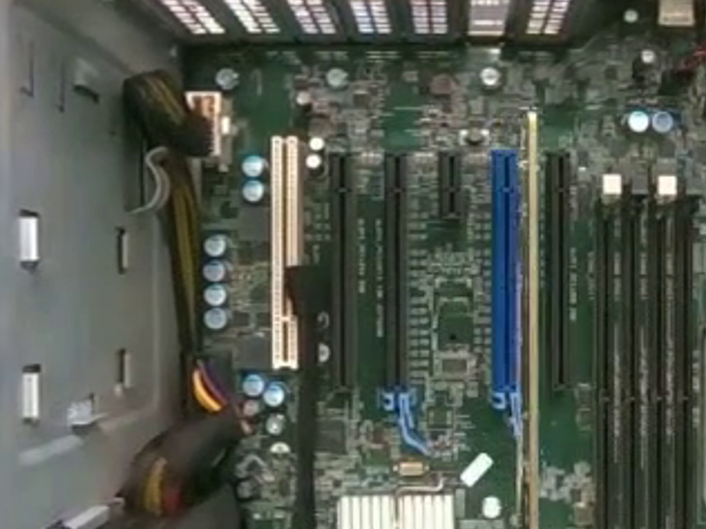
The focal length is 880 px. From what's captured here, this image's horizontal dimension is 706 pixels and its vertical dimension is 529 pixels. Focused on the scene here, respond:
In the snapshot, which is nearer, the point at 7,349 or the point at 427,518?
the point at 7,349

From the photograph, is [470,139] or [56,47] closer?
[56,47]

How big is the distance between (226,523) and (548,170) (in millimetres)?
172

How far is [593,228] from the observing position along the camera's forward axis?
13.04 inches

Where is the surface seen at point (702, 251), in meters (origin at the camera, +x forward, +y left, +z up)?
(0.326, -0.135, 0.006)

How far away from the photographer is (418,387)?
338mm

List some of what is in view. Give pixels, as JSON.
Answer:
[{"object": "ram", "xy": [535, 360]}]

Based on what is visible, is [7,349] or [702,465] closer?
[7,349]

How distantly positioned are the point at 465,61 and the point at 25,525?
0.22 meters

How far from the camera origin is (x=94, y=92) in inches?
10.77

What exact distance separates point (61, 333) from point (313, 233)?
0.12 m

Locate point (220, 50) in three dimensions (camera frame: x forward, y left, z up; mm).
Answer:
(351, 49, 82)

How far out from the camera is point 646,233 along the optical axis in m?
0.33

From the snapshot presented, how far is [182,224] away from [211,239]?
0.042 feet

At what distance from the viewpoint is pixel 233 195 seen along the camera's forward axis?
0.35 m

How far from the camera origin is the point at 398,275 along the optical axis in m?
0.33

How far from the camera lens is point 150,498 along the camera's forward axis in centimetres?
27.7

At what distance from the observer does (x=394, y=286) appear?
331 mm
